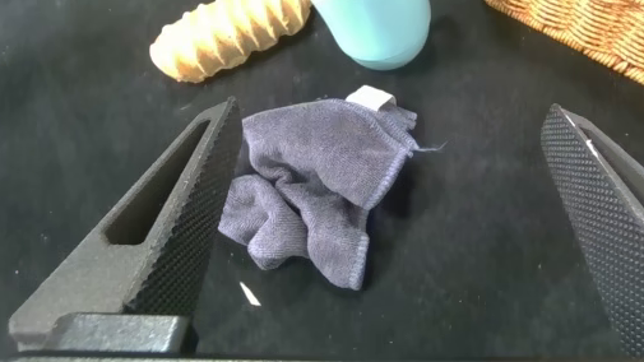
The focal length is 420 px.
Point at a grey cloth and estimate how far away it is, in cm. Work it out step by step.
Pixel: (328, 149)
Edge pixels: (301, 255), (338, 100)
Size in pixels = sqrt((338 - 301)**2 + (255 - 100)**2) = 159 px
Real size ~ 9.7 cm
Distance = focal length * real size / size in pixels = 420 * 9.7 / 159 = 25.6 cm
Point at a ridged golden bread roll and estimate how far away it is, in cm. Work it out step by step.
Pixel: (234, 26)
Edge pixels: (215, 1), (245, 60)
Size in pixels = sqrt((245 - 215)**2 + (60 - 1)**2) = 66 px
Real size ~ 5.7 cm
Distance = focal length * real size / size in pixels = 420 * 5.7 / 66 = 36.3 cm
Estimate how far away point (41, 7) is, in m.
0.479
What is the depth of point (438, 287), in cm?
24.3
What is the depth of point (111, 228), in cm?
8.2
